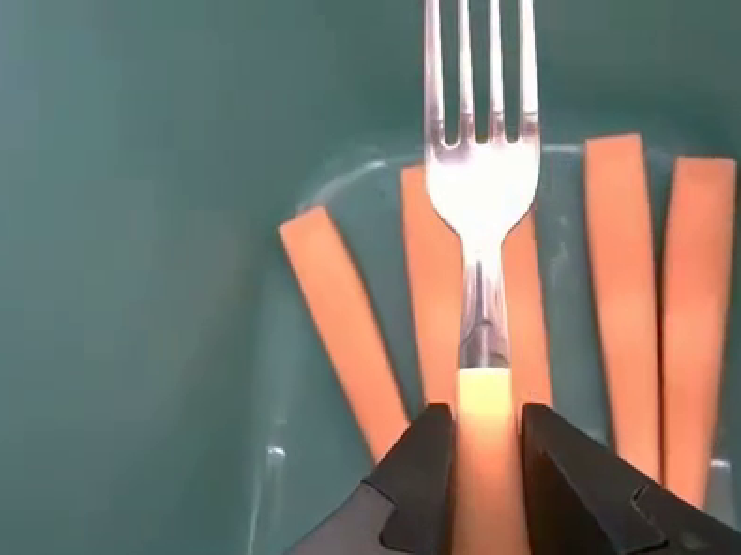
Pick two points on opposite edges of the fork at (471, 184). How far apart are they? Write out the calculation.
Real size ≈ 2.0 cm
Edge pixels: (426, 184), (537, 184)
Apparent size = 537 − 426 = 111 px
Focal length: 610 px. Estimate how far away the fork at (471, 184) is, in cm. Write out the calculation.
Depth = focal length × real size ÷ apparent size = 610 × 2.0 ÷ 111 = 11.0 cm
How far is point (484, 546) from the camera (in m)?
0.087
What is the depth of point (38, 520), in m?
0.122
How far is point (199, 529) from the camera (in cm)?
17.0
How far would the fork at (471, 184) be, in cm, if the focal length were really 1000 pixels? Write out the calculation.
Depth = focal length × real size ÷ apparent size = 1000 × 2.0 ÷ 111 = 18.0 cm
